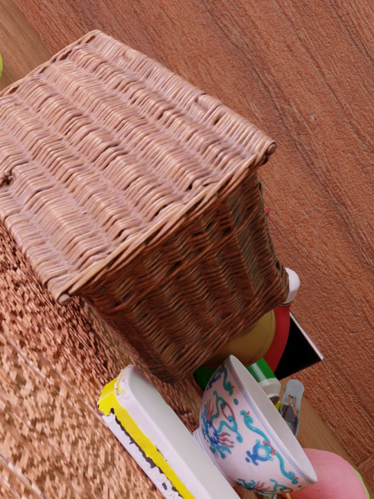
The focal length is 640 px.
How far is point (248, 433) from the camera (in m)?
0.58
